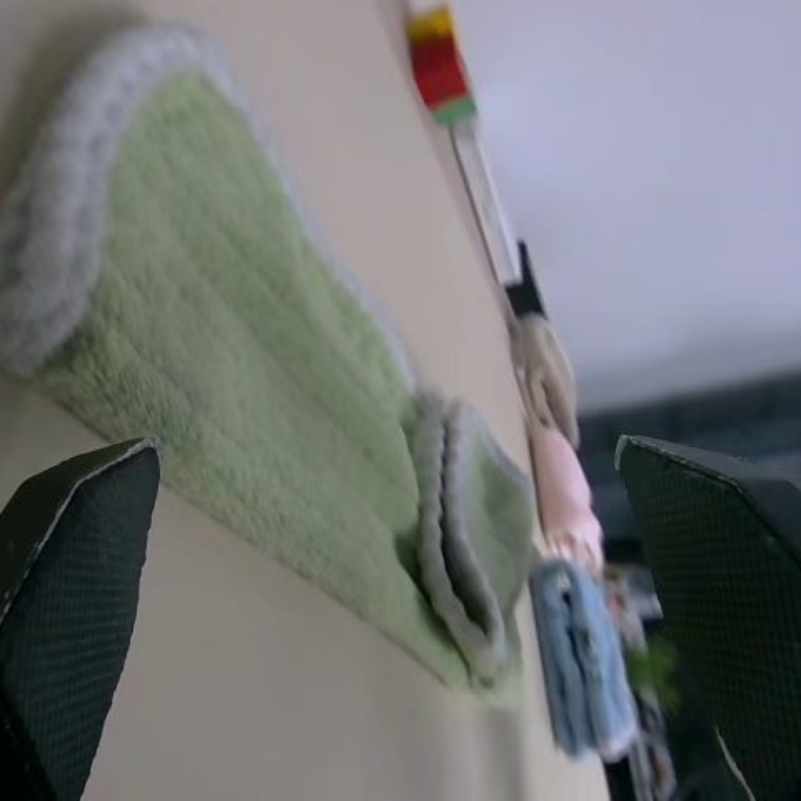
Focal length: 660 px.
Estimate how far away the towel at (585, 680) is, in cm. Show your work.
True size ≈ 14.8 cm
Endpoints: (562, 562), (601, 756)
Size in pixels = sqrt((601 - 562)^2 + (756 - 562)^2) = 198 px
Distance = focal length * true size / size in pixels = 660 * 14.8 / 198 = 49.3 cm
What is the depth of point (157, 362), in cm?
12.0
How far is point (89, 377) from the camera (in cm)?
10.6
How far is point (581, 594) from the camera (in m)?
0.54
